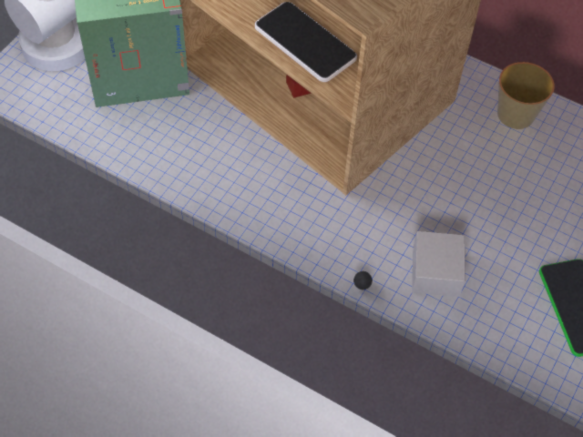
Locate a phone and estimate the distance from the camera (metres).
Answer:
(306, 41), 1.529 metres

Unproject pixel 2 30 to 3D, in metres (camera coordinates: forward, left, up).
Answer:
(3.003, 0.859, 0.559)

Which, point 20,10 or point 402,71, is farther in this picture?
point 20,10

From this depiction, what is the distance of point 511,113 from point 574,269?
0.938 ft

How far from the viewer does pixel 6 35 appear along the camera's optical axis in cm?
299.2

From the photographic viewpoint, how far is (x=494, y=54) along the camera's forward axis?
6.765 ft

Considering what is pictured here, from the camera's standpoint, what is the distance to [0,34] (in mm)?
2995

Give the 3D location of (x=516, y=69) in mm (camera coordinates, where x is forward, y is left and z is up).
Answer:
(1676, -372, 247)

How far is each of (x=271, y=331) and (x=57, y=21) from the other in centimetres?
108.3

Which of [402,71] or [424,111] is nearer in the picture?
[402,71]

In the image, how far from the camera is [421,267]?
149.2cm

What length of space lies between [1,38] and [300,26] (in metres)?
1.700

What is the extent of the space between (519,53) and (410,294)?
72.4 cm

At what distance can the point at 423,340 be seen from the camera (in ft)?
4.901

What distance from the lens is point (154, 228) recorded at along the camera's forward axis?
2.647 m

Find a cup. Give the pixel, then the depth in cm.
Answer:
(523, 89), 170.8 cm

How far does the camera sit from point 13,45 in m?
1.769

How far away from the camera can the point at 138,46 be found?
1.596 m
